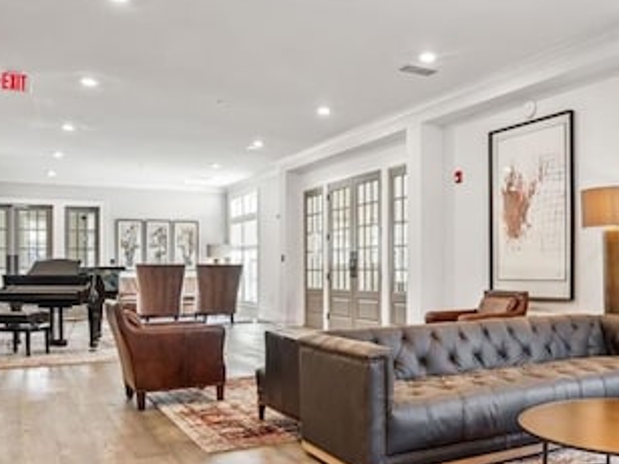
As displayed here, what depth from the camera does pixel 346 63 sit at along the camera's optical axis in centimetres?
603

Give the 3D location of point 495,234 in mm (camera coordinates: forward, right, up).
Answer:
(6586, 1934, -18)

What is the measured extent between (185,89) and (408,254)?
9.84 feet

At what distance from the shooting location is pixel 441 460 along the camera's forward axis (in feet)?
9.81

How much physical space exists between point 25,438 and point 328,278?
6599mm

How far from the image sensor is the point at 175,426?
4.32 m

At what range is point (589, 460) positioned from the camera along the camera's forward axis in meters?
3.12

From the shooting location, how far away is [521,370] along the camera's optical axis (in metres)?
3.62

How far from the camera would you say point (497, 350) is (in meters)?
3.92

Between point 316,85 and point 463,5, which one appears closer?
point 463,5

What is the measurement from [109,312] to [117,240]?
31.6 ft

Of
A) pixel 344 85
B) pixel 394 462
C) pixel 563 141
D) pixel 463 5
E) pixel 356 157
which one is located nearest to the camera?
pixel 394 462

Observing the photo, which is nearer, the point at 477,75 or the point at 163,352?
the point at 163,352

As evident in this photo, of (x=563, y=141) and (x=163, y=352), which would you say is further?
(x=563, y=141)

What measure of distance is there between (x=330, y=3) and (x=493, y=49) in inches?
62.9

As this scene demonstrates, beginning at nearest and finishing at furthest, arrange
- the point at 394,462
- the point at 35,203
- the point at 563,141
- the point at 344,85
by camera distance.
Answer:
the point at 394,462, the point at 563,141, the point at 344,85, the point at 35,203

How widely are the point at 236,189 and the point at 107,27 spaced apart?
359 inches

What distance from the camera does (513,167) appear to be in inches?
249

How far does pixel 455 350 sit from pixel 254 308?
9.78 m

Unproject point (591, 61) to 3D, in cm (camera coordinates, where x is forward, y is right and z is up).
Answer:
(509, 229, 139)

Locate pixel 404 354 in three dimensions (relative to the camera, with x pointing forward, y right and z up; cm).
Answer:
(360, 54, -69)

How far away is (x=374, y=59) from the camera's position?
19.4 feet

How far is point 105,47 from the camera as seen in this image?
5896 millimetres
